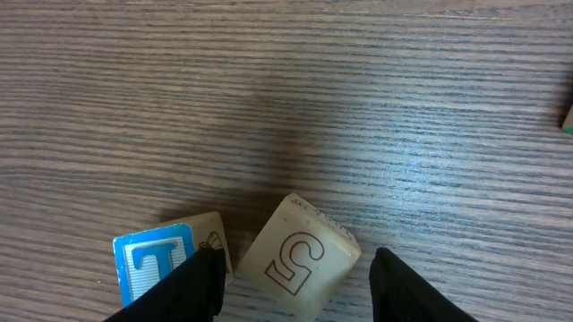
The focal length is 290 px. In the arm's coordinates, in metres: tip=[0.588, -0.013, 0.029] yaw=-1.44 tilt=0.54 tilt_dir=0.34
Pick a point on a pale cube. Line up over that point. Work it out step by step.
Pale cube: pixel (300, 259)
Going straight down, the gripper lands at: (284, 264)
Error right in the image ≈ 0.005 m
Error up in the image ≈ 0.003 m
Image right, in the arm's axes = (cos(yaw), sin(yaw)) = (cos(-1.44), sin(-1.44)) = (0.130, -0.991)
Image up, in the arm's axes = (-sin(yaw), cos(yaw)) = (0.991, 0.130)
Move = error right * image right + error up * image up = 0.005 * (0.130, -0.991) + 0.003 * (0.991, 0.130) = (0.004, -0.005) m
New position = tip + move = (0.588, -0.013) + (0.004, -0.005) = (0.592, -0.018) m
Distance to move = sqrt(0.004^2 + (-0.005)^2) = 0.006 m
Lined up to begin with (within 0.02 m)? 0.006 < 0.02, so yes
